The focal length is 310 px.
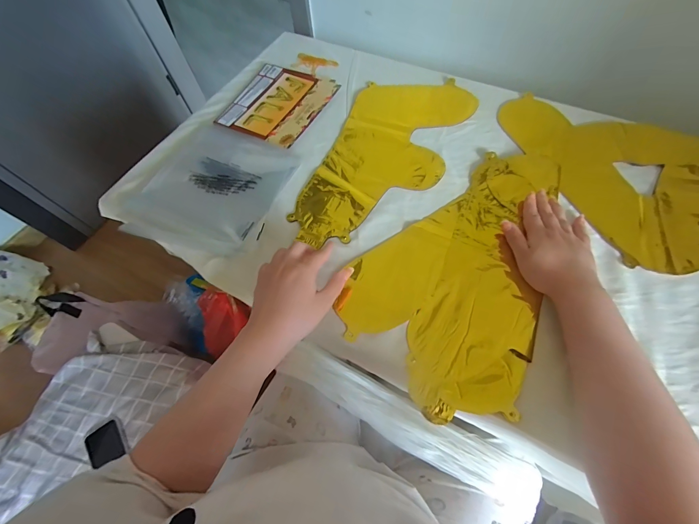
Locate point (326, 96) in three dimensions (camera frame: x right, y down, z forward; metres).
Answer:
(-0.045, -0.320, 0.595)

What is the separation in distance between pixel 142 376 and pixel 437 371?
2.219ft

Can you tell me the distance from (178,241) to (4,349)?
53.94 inches

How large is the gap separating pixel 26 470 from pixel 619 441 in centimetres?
102.0

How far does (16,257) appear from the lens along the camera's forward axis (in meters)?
1.29

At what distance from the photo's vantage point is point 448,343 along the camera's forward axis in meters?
0.38

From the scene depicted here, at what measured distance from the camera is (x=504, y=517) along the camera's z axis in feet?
1.52

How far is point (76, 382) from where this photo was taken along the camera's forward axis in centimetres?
71.3

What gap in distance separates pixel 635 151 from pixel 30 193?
7.000 feet

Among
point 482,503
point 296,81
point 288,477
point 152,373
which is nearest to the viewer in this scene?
point 288,477

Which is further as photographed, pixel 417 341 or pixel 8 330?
pixel 8 330

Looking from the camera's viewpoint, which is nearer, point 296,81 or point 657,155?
point 657,155

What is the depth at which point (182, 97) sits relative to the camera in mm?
1671

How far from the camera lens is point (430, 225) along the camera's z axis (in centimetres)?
46.2

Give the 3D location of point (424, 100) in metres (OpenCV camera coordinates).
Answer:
(0.144, -0.309, 0.589)

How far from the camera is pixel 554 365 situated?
356 mm

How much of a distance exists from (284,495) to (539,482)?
0.46m

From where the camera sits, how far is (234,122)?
577mm

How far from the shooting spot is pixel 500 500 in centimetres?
47.2

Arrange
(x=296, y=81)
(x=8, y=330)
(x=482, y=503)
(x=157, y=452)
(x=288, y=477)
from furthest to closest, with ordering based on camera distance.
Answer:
1. (x=8, y=330)
2. (x=296, y=81)
3. (x=482, y=503)
4. (x=288, y=477)
5. (x=157, y=452)

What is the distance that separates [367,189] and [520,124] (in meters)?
0.31

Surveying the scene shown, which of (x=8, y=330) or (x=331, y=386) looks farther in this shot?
(x=8, y=330)

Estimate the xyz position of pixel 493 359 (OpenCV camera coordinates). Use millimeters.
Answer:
(169, 115, 362)
